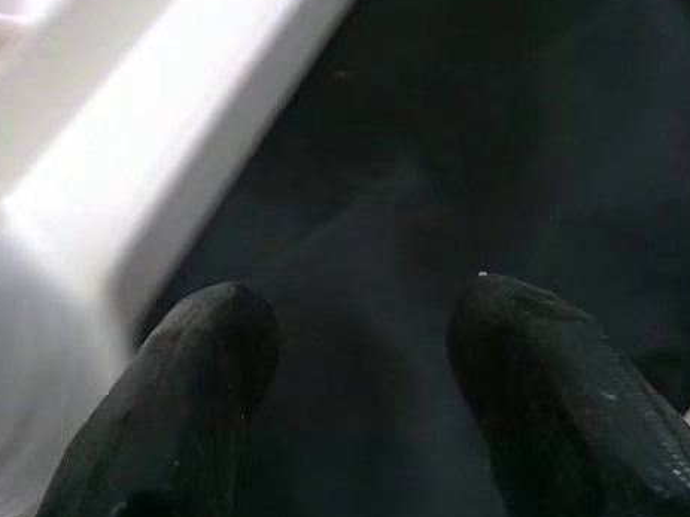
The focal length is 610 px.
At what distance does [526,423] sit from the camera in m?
0.072

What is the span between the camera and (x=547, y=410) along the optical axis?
0.067 meters

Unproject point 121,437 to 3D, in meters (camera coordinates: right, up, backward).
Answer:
(-0.023, -0.019, -0.061)

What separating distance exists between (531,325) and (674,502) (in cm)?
2.5

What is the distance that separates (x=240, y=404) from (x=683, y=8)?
0.731 feet

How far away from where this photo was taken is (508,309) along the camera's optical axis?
0.271 feet

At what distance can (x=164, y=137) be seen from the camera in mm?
135

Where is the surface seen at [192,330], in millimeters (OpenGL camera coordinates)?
(-20, -9, -78)

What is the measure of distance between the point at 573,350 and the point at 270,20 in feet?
0.411

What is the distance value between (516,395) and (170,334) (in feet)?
0.143

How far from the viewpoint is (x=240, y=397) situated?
0.261 ft

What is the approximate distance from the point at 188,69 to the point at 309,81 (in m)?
0.049

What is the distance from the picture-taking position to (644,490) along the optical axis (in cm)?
5.7

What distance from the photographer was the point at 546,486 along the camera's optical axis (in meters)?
0.069

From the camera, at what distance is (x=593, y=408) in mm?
63

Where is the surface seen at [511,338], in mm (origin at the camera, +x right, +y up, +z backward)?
(21, -10, -77)

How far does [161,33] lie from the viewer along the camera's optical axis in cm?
15.0
